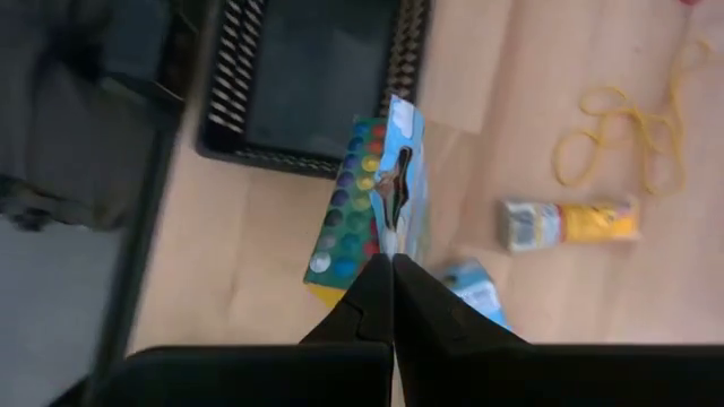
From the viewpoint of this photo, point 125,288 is 9 in away.
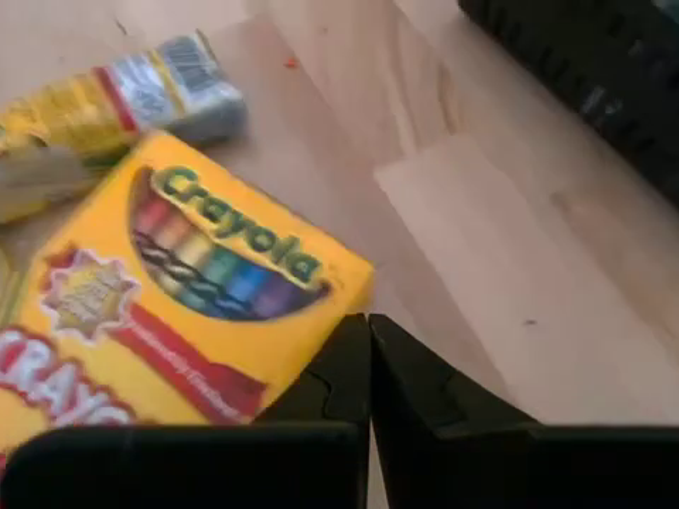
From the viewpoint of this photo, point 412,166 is 6 in away.
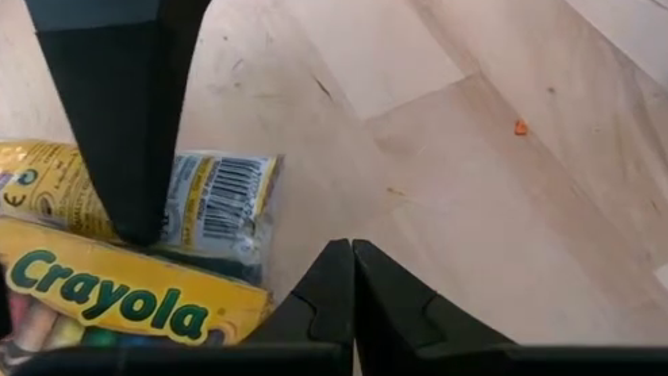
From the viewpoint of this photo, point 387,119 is 6 in away.
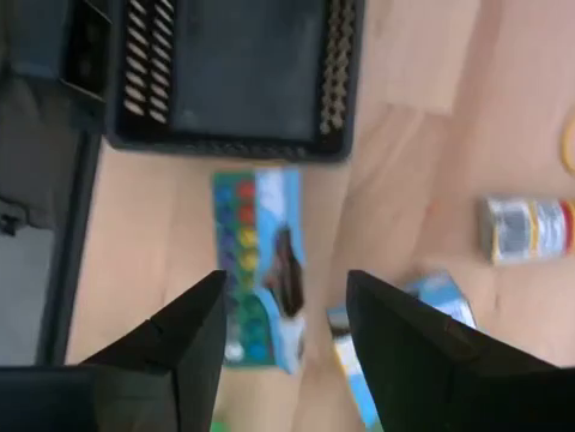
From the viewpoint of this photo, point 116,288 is 9 in away.
